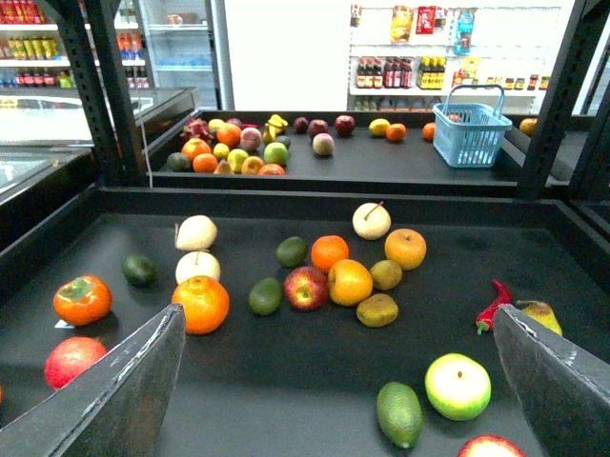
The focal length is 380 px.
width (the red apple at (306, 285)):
7.9 centimeters
